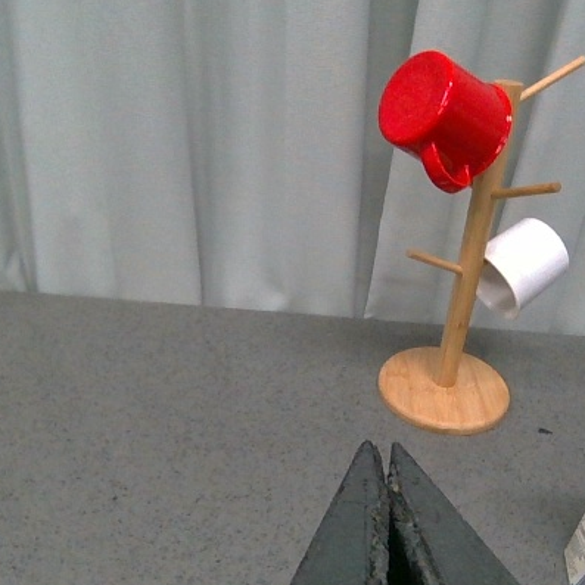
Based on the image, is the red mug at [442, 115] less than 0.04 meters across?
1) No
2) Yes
1
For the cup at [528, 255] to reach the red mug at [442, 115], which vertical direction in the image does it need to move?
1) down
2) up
2
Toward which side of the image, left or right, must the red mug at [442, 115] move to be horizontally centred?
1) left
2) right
1
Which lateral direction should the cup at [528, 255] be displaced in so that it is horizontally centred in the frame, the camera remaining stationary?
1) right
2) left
2
